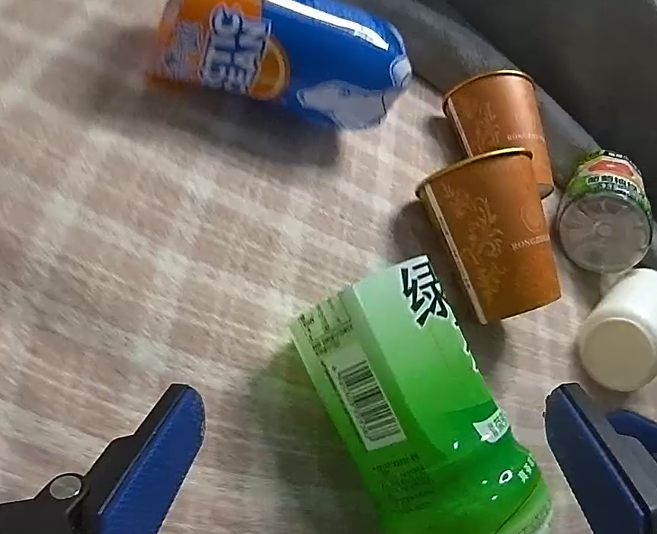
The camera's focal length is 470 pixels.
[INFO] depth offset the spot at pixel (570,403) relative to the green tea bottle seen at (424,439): -4.2 cm
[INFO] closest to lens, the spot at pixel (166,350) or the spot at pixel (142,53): the spot at pixel (166,350)
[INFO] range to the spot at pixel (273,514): 15.2 cm
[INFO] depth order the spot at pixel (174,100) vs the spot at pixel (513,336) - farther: the spot at pixel (513,336)
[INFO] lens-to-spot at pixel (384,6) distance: 29.3 cm
